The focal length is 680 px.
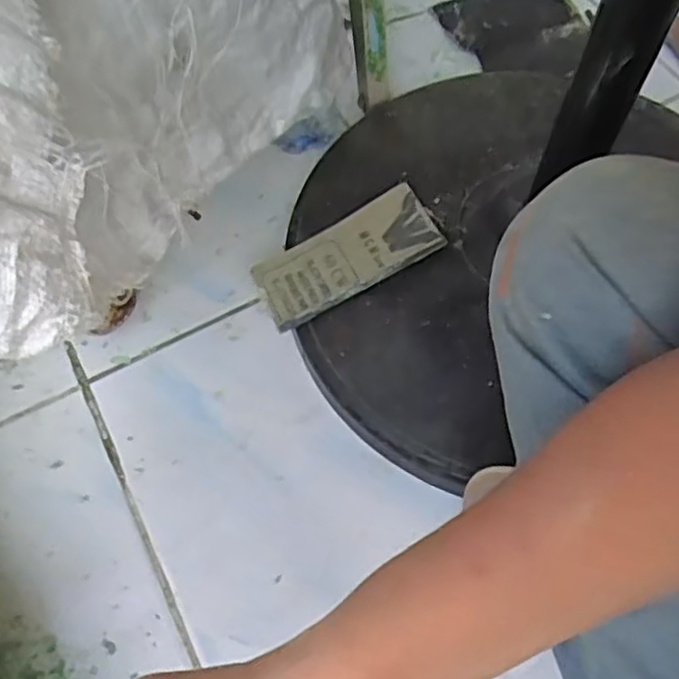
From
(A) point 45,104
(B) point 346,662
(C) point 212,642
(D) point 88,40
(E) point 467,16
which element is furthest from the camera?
(E) point 467,16

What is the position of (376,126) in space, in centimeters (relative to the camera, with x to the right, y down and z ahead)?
(3.1, -17.9, 56.5)

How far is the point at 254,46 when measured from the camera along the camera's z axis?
0.442 metres

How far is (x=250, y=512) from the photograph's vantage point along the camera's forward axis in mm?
464

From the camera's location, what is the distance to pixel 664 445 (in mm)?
240

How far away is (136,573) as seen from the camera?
45.2 centimetres

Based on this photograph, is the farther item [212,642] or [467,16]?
[467,16]

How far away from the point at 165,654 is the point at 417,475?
19.6cm

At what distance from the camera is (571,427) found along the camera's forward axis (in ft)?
0.881

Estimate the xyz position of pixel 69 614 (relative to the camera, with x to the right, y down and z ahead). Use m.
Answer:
(-0.173, 0.176, 0.441)

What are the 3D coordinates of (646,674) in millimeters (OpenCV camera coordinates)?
(144, 157, 316)

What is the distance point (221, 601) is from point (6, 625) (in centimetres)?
13.6

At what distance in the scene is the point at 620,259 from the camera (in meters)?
0.301

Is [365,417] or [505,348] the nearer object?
[505,348]

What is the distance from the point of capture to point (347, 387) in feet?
1.546

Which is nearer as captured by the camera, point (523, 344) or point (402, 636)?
point (402, 636)

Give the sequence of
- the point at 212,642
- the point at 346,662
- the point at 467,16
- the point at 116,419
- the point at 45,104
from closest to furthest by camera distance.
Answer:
the point at 346,662 < the point at 45,104 < the point at 212,642 < the point at 116,419 < the point at 467,16

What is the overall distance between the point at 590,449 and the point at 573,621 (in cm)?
6.3

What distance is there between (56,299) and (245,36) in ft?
0.729

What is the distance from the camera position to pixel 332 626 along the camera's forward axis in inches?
9.44

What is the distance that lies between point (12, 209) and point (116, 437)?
0.252 meters

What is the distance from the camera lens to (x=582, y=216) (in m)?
0.310

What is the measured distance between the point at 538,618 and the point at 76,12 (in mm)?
350
